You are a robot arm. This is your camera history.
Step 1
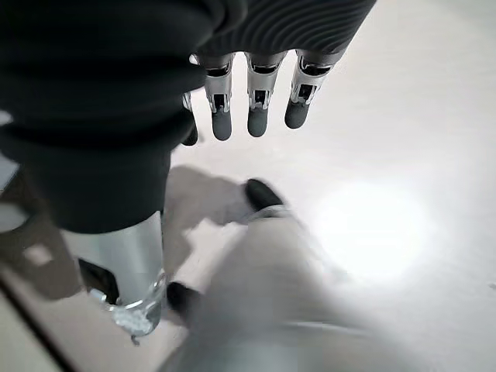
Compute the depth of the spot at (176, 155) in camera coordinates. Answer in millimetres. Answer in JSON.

{"answer_mm": 567}

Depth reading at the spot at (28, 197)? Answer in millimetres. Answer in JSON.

{"answer_mm": 647}

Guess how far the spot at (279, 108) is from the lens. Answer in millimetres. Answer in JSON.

{"answer_mm": 533}

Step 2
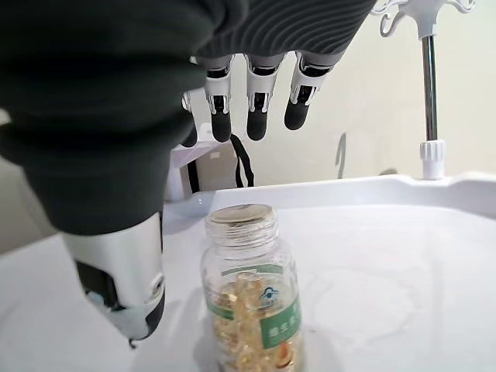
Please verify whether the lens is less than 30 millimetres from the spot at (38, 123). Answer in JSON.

{"answer": false}

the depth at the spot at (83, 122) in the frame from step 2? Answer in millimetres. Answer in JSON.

{"answer_mm": 43}

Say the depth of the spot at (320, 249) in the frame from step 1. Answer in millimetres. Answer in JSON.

{"answer_mm": 518}

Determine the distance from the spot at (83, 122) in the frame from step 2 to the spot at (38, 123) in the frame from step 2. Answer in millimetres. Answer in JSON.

{"answer_mm": 8}

